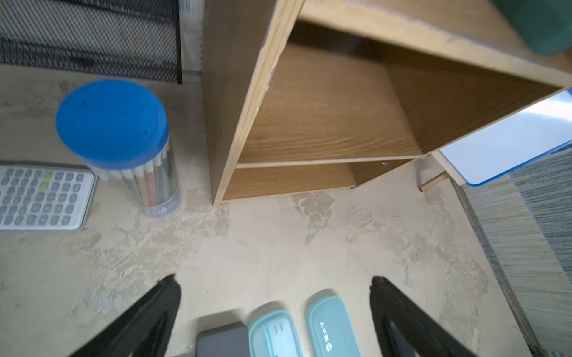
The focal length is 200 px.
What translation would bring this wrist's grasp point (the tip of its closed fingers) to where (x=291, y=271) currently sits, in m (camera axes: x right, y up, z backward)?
(0.026, -0.112, -0.258)

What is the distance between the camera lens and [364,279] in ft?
1.304

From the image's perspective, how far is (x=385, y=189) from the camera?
505 millimetres

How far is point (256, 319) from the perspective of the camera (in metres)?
0.302

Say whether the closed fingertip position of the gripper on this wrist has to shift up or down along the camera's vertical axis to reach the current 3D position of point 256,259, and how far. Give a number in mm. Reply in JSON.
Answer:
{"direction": "down", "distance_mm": 87}

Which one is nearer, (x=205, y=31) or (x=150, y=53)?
(x=205, y=31)

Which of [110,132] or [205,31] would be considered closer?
[110,132]

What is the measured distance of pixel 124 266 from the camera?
0.277 m

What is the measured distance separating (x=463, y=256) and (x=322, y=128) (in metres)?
0.563

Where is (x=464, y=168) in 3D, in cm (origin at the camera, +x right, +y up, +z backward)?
(45.2, 1.1, -48.2)

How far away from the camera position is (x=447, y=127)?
0.287m

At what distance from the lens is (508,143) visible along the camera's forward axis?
430 mm

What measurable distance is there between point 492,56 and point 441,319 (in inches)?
20.43

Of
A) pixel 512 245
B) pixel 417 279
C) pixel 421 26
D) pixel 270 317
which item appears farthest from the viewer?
pixel 512 245

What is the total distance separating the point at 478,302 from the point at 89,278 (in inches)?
30.79

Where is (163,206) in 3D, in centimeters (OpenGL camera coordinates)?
(-15.0, -4.0, -26.4)

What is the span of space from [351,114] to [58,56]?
0.493m

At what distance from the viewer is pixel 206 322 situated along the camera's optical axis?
28.7 centimetres

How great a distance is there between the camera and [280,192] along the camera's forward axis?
1.234 feet

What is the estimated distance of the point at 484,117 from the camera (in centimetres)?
25.0

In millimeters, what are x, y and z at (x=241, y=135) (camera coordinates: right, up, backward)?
(-28, 27, -153)

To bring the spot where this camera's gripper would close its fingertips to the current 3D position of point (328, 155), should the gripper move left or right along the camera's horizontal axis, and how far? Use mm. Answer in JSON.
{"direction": "right", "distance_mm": 63}

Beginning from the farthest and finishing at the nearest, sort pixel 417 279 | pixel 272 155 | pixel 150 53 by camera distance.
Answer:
pixel 417 279
pixel 150 53
pixel 272 155

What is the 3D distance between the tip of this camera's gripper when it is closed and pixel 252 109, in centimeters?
9.7

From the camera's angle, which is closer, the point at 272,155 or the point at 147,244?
the point at 272,155

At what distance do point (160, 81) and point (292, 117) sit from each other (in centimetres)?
31.3

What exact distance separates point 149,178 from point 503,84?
397 millimetres
